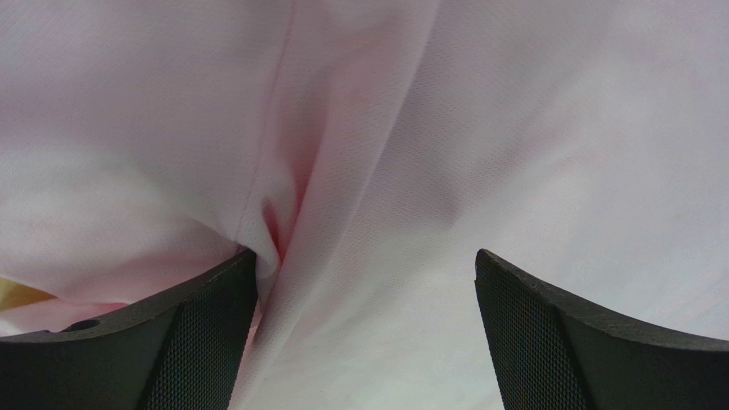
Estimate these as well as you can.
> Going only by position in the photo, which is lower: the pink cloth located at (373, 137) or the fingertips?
The fingertips
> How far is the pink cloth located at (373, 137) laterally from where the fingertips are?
Right 0.2 centimetres
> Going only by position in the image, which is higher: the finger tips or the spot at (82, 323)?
The finger tips
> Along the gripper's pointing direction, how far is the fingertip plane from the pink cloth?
About 1.8 centimetres
